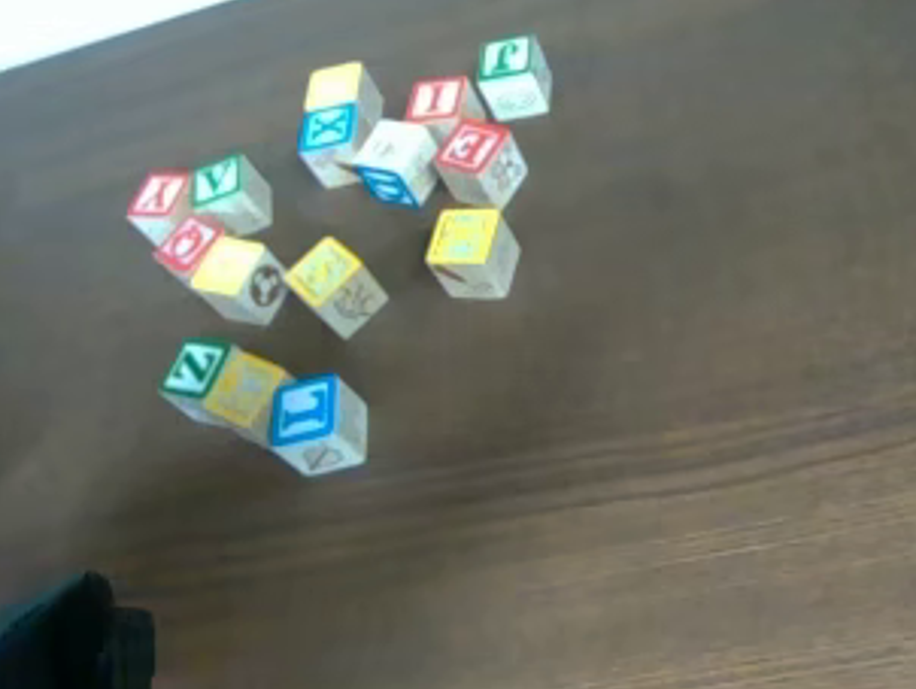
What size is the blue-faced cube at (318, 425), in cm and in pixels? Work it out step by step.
Physical size ≈ 4.2 cm
Edges: (318, 377), (318, 475)
Apparent size = 475 − 377 = 98 px
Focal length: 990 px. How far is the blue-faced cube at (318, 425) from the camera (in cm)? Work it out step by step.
Depth = focal length × physical size / apparent size = 990 × 4.2 / 98 = 42.4 cm
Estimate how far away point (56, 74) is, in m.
0.68
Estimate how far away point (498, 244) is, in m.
0.46
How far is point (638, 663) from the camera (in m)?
0.36
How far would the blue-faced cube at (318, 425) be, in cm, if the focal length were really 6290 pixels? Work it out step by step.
Depth = focal length × physical size / apparent size = 6290 × 4.2 / 98 = 269.6 cm
